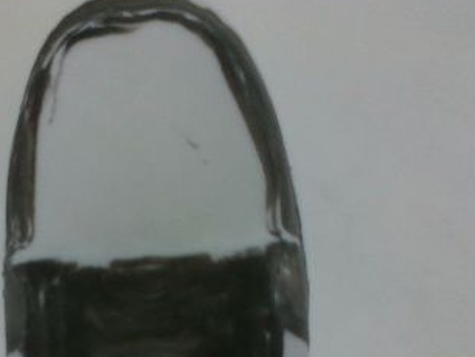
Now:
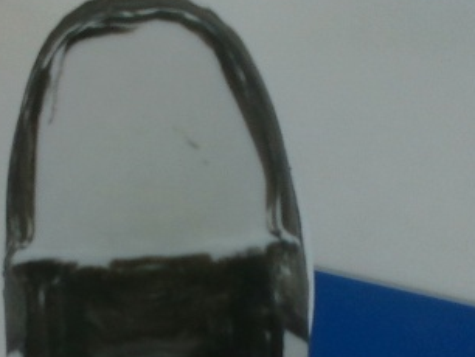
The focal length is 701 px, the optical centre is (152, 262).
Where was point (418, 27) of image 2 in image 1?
out of view
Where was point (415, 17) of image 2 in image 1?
out of view
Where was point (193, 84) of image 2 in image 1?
moved
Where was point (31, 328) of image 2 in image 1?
on the gripper
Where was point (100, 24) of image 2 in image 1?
on the gripper
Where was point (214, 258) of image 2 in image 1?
moved
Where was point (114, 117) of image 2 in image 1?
moved
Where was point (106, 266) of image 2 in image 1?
moved
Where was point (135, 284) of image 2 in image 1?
moved
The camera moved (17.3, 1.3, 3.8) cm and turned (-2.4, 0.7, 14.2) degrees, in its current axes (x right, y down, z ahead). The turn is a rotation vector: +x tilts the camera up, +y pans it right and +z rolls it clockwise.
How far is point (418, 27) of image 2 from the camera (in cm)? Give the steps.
Match in image 1: out of view, so can't triangulate
Estimated depth ≈ 22.0 cm
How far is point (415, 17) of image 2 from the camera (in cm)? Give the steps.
Match in image 1: out of view, so can't triangulate
Estimated depth ≈ 22.0 cm
